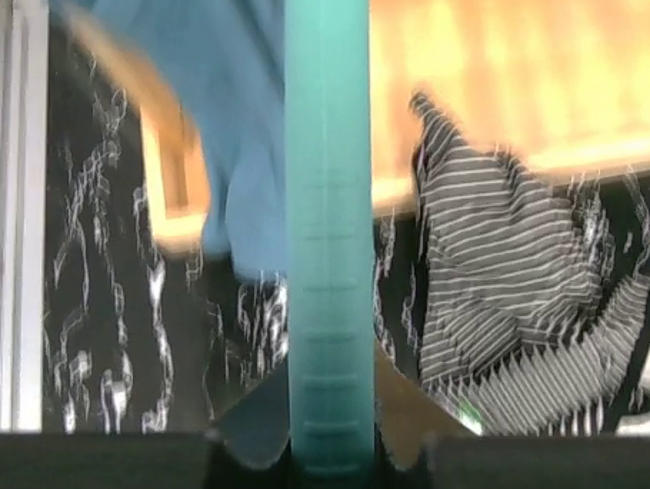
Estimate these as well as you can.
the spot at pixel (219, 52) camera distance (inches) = 11.7
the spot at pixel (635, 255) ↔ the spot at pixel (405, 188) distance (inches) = 9.0
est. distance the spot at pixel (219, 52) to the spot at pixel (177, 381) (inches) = 12.7
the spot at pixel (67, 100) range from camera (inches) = 23.5
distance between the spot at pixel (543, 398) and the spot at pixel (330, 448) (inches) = 16.2
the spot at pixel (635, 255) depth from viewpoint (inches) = 20.0
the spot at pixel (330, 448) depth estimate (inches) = 2.8
